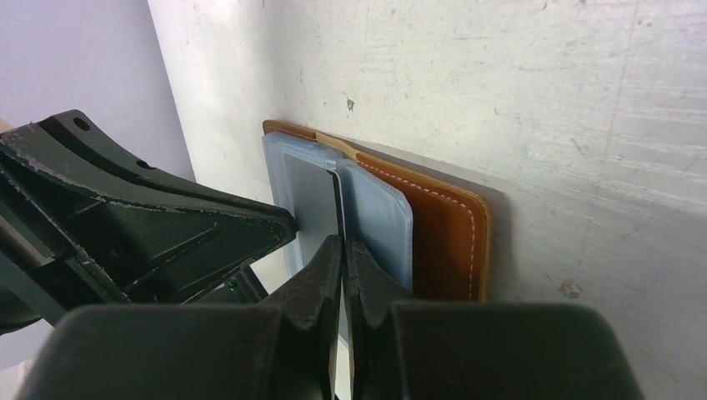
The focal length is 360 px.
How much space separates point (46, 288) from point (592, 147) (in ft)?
0.628

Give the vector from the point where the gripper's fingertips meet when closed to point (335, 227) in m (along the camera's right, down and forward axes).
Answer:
(-0.003, -0.006, 0.006)

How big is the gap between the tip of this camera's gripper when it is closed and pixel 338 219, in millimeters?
10

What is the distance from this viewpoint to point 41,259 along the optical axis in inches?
5.66

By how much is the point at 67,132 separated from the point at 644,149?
0.671 ft

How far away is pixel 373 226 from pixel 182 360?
0.105m

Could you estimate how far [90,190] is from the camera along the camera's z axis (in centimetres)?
14.5

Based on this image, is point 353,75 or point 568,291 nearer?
point 568,291

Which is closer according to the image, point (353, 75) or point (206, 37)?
point (353, 75)

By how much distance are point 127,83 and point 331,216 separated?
0.580 m

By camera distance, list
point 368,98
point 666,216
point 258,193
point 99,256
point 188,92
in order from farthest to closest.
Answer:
1. point 188,92
2. point 258,193
3. point 99,256
4. point 368,98
5. point 666,216

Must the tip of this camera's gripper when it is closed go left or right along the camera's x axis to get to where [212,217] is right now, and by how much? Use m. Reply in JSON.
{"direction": "left", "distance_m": 0.062}

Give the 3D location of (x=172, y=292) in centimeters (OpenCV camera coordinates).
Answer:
(-8.8, 4.6, 17.7)

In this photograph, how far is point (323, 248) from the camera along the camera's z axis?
0.126 metres

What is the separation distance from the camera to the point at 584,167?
0.071 m

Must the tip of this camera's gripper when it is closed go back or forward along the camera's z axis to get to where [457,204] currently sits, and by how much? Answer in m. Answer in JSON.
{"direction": "back", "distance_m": 0.049}

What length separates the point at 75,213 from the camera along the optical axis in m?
0.149

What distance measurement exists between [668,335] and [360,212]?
0.093m

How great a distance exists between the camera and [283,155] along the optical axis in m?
0.186

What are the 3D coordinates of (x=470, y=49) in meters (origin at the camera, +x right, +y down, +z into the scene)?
(0.029, -0.036, 0.086)

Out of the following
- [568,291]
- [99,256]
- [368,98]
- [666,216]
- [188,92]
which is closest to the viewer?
[666,216]

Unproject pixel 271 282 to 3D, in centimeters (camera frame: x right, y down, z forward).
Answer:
(-7.8, 8.1, 35.5)

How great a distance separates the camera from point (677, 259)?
62 mm

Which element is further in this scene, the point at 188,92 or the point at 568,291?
the point at 188,92

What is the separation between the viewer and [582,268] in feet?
0.255

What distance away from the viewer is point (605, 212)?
2.77 inches
